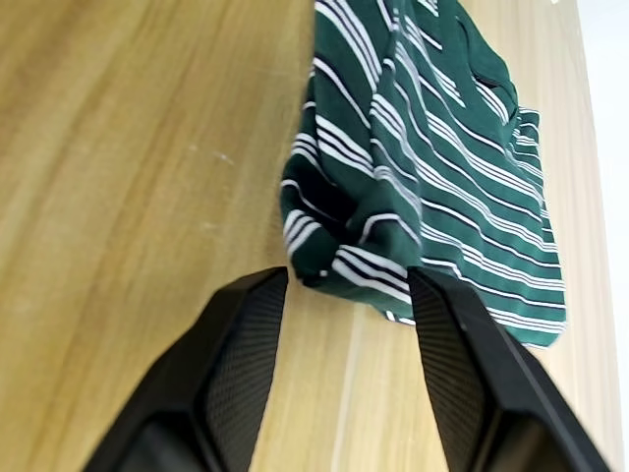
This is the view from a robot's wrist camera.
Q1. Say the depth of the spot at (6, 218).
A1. 8.2 cm

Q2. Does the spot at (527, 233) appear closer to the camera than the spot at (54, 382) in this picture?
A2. nope

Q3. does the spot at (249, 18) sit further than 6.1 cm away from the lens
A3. yep

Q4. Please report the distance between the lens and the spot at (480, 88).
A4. 24.3 cm

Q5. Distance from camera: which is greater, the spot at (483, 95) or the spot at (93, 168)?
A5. the spot at (483, 95)

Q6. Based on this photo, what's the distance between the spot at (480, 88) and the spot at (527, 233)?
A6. 12.8 cm

